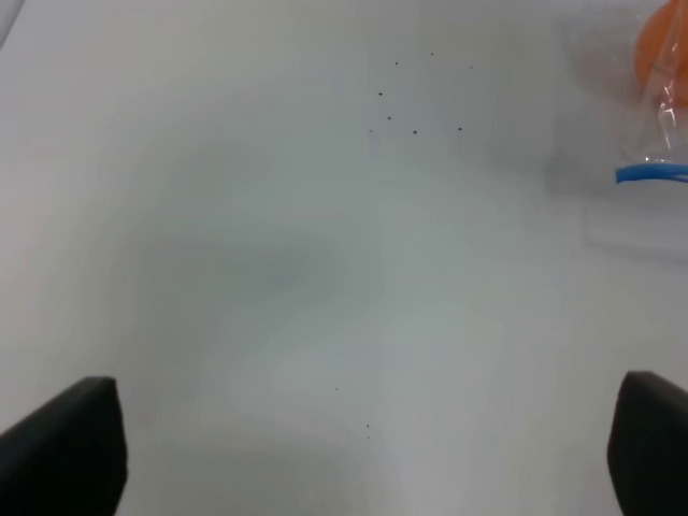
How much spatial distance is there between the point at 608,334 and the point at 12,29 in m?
0.524

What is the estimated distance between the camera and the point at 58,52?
0.533 m

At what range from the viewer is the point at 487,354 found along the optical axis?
1.358 feet

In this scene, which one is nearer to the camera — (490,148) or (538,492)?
(538,492)

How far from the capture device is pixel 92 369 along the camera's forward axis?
41.2 centimetres

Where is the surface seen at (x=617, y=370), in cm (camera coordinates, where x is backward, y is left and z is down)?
(-40.5, -16.5, 6.7)

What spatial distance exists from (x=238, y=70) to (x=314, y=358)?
0.252m

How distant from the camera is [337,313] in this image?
43.1 cm

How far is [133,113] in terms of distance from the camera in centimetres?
50.4

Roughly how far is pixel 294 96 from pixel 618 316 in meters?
0.288

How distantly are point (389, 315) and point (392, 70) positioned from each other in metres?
0.215

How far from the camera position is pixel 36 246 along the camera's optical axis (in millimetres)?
450

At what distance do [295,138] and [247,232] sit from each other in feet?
0.289

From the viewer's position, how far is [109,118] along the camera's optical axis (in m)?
0.501

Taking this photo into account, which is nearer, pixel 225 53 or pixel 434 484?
pixel 434 484

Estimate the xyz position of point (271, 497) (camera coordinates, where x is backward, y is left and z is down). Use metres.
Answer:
(-0.366, 0.044, 0.131)

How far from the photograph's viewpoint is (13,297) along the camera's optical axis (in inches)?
17.06

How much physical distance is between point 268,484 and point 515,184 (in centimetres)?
27.2

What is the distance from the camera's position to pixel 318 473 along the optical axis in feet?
1.224

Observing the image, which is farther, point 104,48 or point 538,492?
point 104,48

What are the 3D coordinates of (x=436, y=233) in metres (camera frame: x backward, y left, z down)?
(-0.460, -0.061, -0.020)
